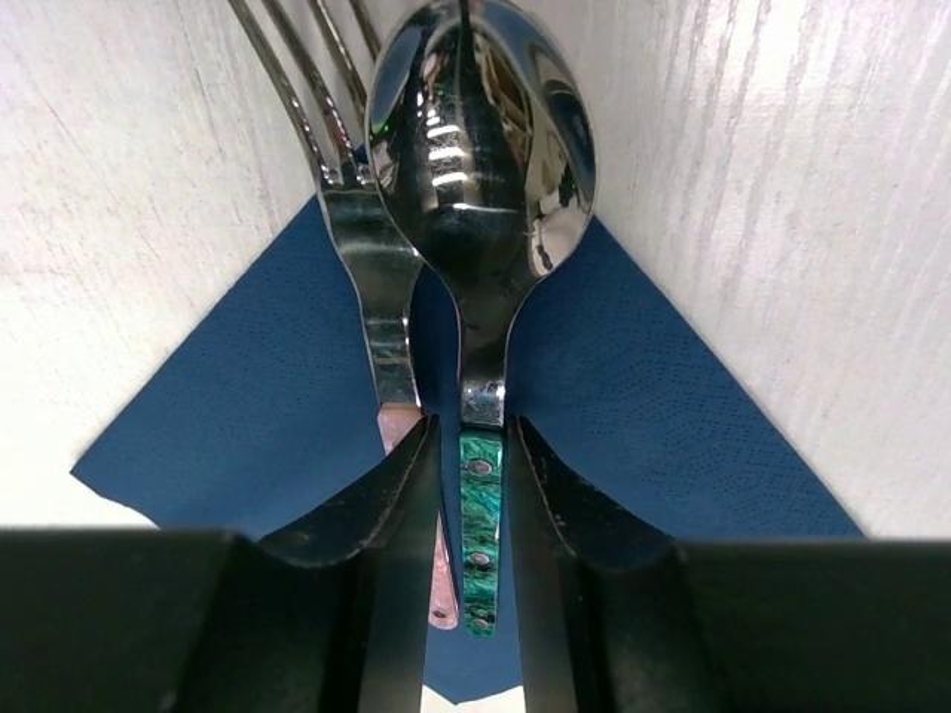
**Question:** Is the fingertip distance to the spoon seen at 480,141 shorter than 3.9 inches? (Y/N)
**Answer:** Y

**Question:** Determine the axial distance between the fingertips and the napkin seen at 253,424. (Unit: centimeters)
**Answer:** about 1.8 centimeters

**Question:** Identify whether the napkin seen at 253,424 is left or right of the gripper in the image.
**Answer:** left

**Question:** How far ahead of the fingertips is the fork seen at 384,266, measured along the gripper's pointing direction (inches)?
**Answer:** about 0.6 inches

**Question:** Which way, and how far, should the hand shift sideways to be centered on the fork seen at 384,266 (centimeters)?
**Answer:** left 1.9 centimeters

